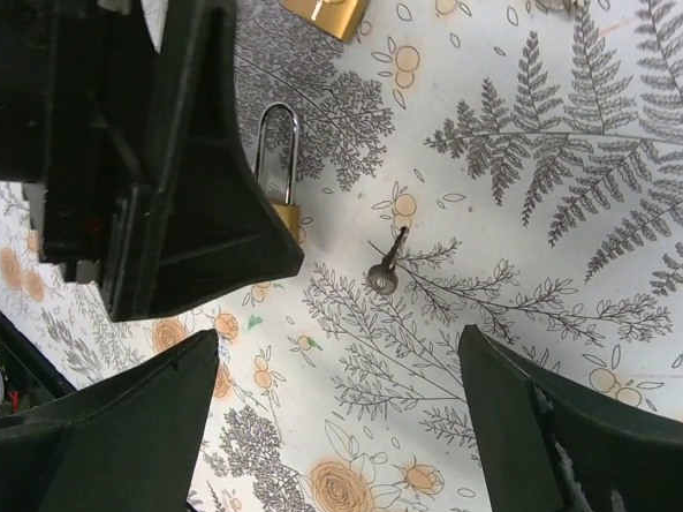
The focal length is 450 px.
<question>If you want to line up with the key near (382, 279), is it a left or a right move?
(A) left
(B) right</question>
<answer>B</answer>
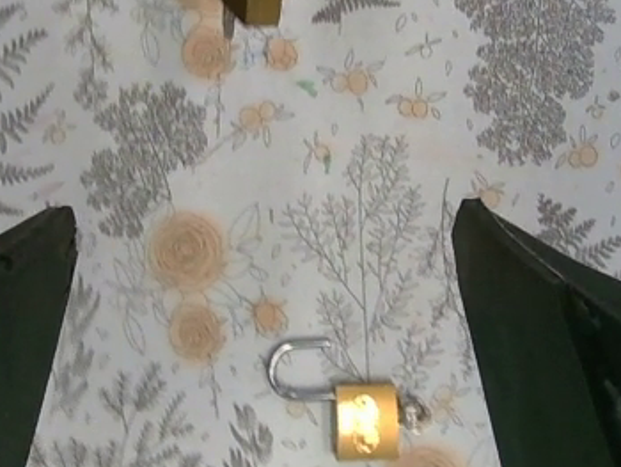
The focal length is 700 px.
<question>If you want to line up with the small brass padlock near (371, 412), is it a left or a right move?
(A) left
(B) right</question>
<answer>B</answer>
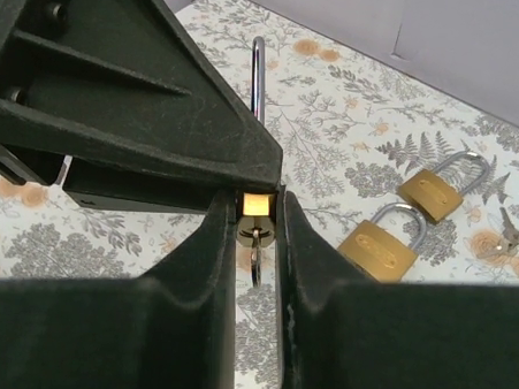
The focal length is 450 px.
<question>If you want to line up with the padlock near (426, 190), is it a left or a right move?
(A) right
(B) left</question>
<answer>A</answer>
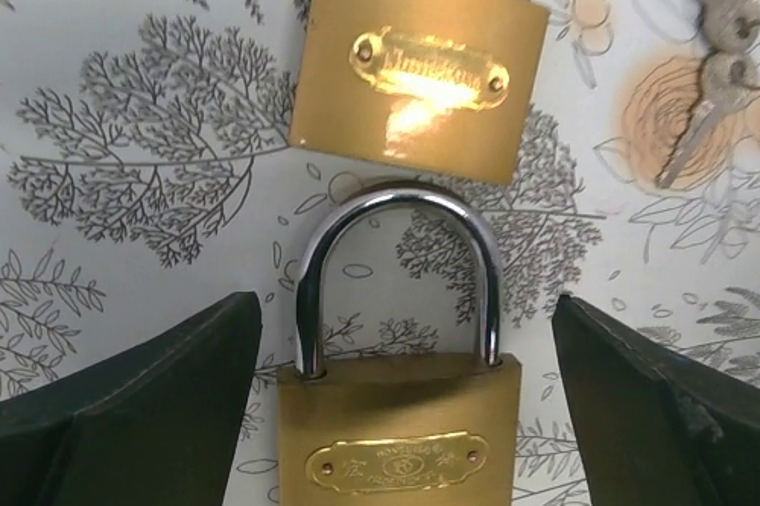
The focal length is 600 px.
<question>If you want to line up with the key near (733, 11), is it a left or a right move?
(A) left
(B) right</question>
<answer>B</answer>
